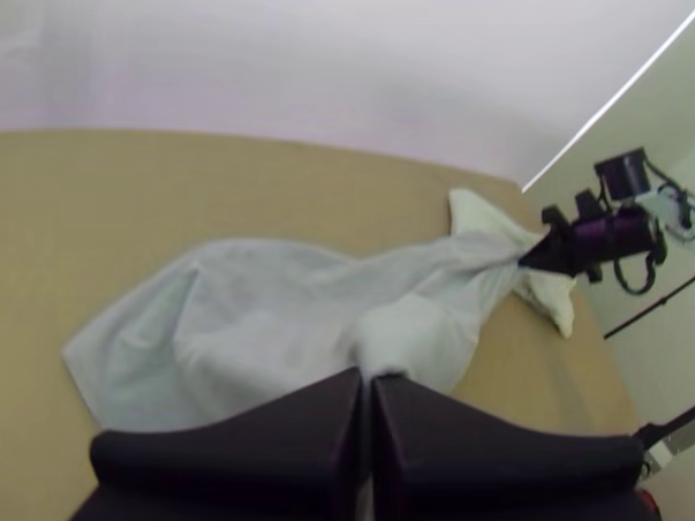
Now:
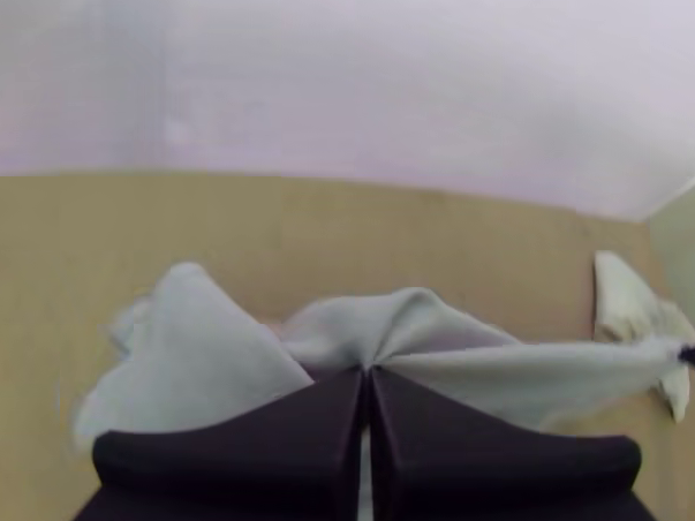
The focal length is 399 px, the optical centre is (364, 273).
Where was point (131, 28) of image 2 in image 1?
[76, 14]
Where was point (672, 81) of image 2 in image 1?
[517, 45]
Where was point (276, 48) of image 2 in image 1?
[176, 31]
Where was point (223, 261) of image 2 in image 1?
[125, 170]
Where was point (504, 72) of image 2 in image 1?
[354, 43]
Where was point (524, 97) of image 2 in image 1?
[376, 65]
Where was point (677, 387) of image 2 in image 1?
[555, 302]
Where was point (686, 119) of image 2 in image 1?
[541, 82]
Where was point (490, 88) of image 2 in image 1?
[344, 58]
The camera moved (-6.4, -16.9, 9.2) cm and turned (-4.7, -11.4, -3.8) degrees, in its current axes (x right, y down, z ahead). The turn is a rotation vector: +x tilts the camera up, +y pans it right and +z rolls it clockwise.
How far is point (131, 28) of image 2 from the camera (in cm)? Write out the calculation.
In image 1: (76, 14)
Lens distortion: too large to triangulate
Depth by eye ≈ 31.4 cm
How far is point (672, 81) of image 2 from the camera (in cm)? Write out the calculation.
In image 1: (517, 45)
Lens distortion: too large to triangulate
Depth by eye ≈ 48.6 cm
